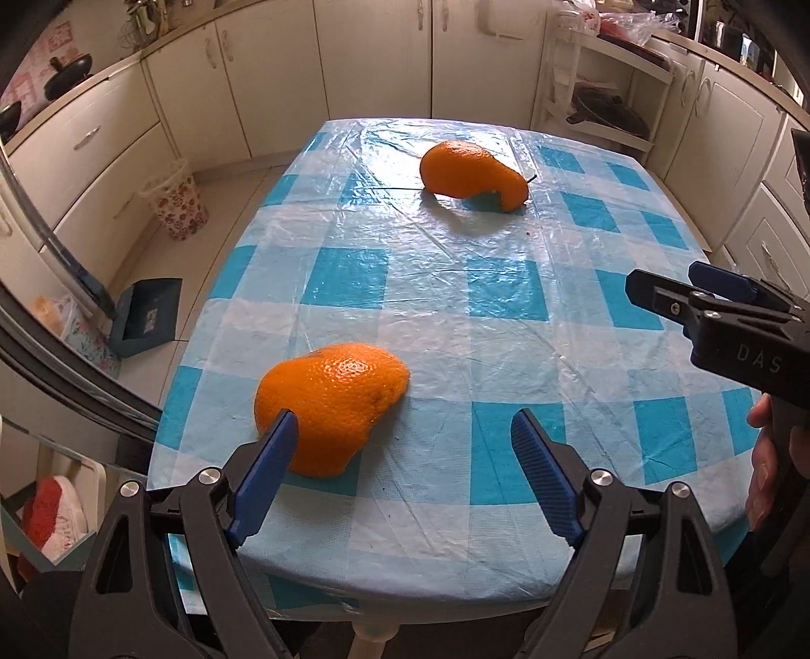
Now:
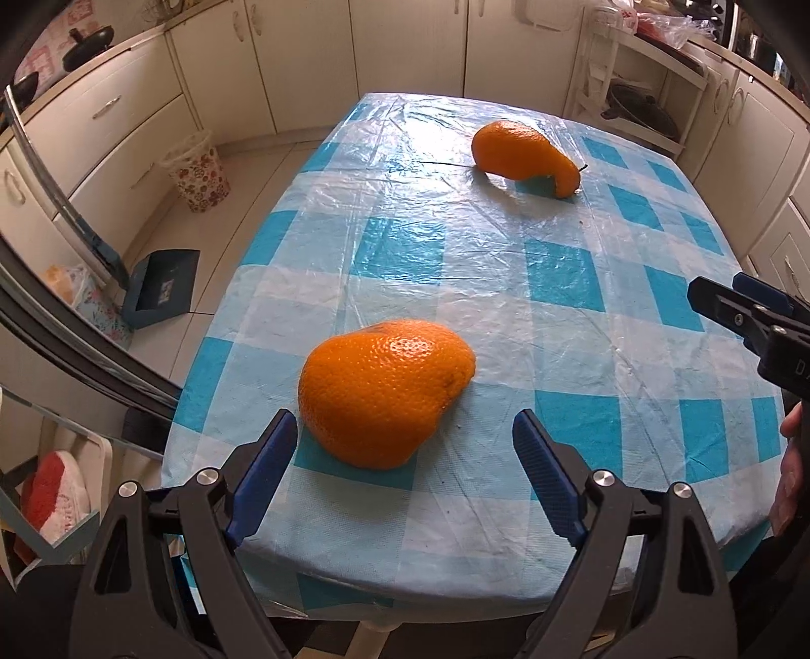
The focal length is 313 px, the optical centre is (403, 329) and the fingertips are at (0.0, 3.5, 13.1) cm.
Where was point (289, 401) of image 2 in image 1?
[249, 420]
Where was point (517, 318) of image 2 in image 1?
[455, 334]
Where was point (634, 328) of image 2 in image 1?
[581, 333]
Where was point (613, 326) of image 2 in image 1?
[556, 334]
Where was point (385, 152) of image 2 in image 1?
[339, 182]
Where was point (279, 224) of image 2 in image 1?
[241, 259]
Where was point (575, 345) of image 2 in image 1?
[515, 356]
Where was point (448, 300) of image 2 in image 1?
[388, 322]
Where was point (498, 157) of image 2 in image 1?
[444, 178]
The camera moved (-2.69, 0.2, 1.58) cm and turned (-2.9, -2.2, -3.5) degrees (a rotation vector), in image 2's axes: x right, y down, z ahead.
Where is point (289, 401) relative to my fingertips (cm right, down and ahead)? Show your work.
Match in image 1: (249, 420)
Lens distortion: too large to triangulate
Estimated depth ≈ 14.7 cm
Right of the camera ≈ -5.7 cm
Down from the camera ≈ 3.6 cm
Offset = (right, down, depth) − fingertips = (-5.7, 3.6, 14.7) − (0.0, 3.5, 13.1) = (-5.7, 0.1, 1.6) cm
Between the fingers? no
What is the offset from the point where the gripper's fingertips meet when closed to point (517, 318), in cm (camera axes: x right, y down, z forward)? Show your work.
Match in image 1: (455, 334)
Lens distortion: too large to triangulate
Estimated depth ≈ 17.2 cm
Right of the camera ≈ 6.6 cm
Down from the camera ≈ -0.6 cm
Offset = (right, down, depth) − fingertips = (6.6, -0.6, 17.2) − (0.0, 3.5, 13.1) = (6.6, -4.1, 4.1) cm
Between the fingers? no
